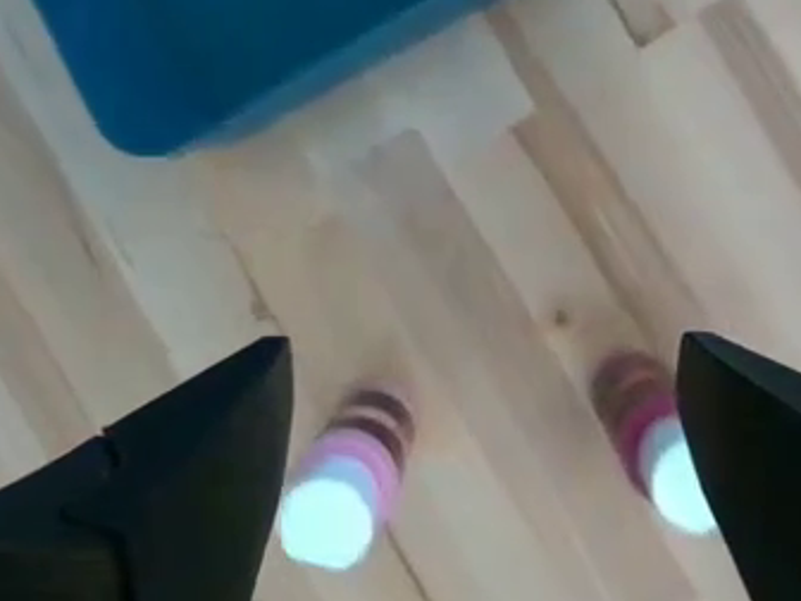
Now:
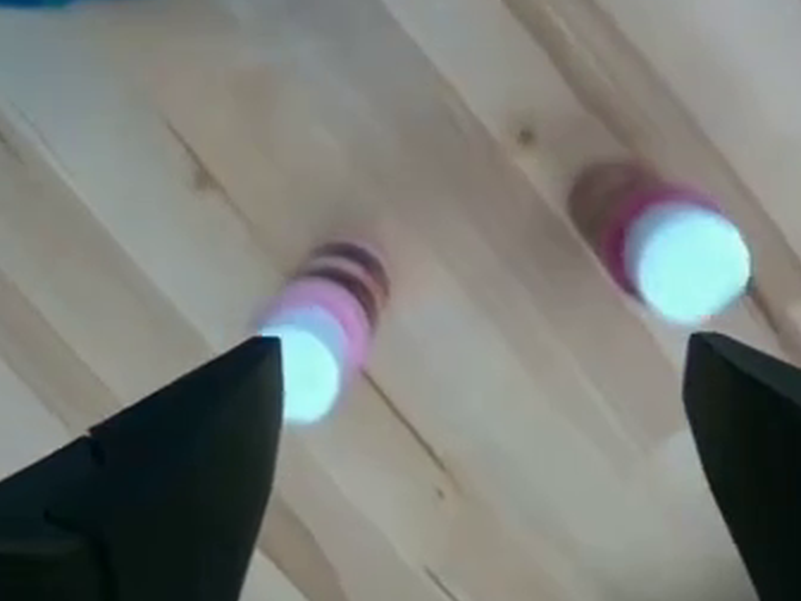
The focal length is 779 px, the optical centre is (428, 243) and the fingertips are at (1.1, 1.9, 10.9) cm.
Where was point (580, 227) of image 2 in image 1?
[599, 412]
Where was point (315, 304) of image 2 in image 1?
[353, 454]
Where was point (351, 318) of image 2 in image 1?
[384, 472]
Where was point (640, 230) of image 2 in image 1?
[657, 434]
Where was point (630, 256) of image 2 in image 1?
[645, 455]
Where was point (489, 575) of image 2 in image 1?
out of view
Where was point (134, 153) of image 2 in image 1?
[203, 279]
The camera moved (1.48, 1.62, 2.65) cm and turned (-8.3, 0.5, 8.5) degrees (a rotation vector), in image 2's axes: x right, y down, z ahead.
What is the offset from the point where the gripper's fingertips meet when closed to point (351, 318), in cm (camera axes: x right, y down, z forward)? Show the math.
Same point in image 1: (384, 472)
Lens distortion: small
Without the rotation = (384, 472) rotated by (8.3, -0.5, -8.5) degrees = (404, 358)
Parallax in x = 404 - 351 = 53 px
Pixels from centre = 404 - 428 = -24 px
Depth = (focal length * move right - pixels from centre * move ahead) / parallax = (779 * 1.48 - (-24) * 2.65) / 53 = (1152.92 - (-63.6)) / 53 = 1216.52 / 53 = 23.0 cm
Right of the camera = (x - centre x) * depth / focal length = (351 - 428) * 23.0 / 779 = -2.3 cm
Down from the camera = (y - centre y) * depth / focal length = (318 - 243) * 23.0 / 779 = 2.2 cm
Offset = (right, down, depth) - fingertips = (-2.3, 2.2, 23.0) - (1.1, 1.9, 10.9) = (-3.4, 0.3, 12.1) cm
Would the fingertips close on that exact spot? no
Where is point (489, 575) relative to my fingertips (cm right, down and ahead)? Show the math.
Same point in image 1: out of view, so can't triangulate
Depth ~ 31.3 cm
Right of the camera = (x - centre x) * depth / focal length = (489 - 428) * 31.3 / 779 = 2.5 cm
Down from the camera = (y - centre y) * depth / focal length = (575 - 243) * 31.3 / 779 = 13.3 cm
Offset = (right, down, depth) - fingertips = (2.5, 13.3, 31.3) - (1.1, 1.9, 10.9) = (1.4, 11.4, 20.4) cm
Would the fingertips close on that exact spot? no
